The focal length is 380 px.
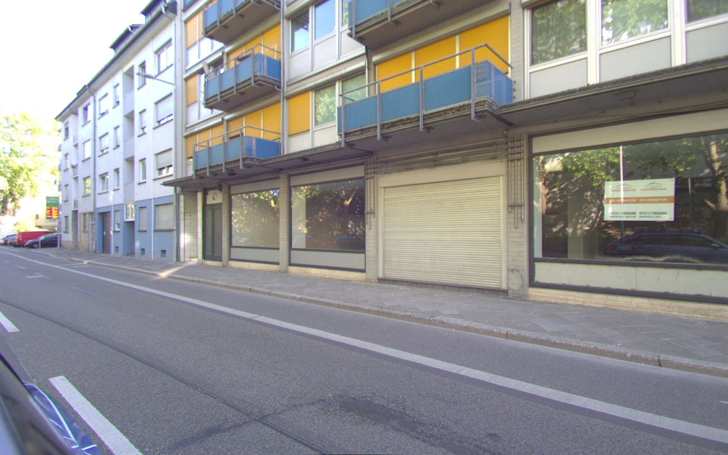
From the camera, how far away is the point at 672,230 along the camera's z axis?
17035 mm

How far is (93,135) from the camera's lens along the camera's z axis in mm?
29506

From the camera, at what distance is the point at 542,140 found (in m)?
7.71

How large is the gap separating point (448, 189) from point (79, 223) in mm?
34695

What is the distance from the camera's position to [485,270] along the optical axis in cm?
850

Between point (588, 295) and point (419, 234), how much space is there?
389 centimetres

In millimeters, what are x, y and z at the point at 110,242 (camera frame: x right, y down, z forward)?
(-18074, 1152, 27532)

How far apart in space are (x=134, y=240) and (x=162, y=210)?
6.45m

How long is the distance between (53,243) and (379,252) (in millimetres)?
49267

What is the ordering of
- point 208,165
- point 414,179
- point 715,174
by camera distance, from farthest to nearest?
point 208,165, point 715,174, point 414,179

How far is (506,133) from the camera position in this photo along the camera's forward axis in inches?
317

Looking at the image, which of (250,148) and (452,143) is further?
(250,148)

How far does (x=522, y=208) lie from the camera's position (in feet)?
25.7

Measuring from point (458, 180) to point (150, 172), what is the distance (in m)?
18.9

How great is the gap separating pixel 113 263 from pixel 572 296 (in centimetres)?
2191

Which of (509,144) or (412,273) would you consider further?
(412,273)

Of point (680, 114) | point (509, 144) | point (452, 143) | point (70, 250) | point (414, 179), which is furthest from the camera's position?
point (70, 250)

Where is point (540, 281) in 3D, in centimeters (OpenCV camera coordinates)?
(369, 110, 769)

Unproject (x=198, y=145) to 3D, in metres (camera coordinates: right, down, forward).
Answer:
(-7.46, -3.67, 17.63)

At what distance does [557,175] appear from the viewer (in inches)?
475

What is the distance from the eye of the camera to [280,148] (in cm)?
1326

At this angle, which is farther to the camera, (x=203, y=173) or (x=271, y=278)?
(x=203, y=173)

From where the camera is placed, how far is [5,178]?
7212cm
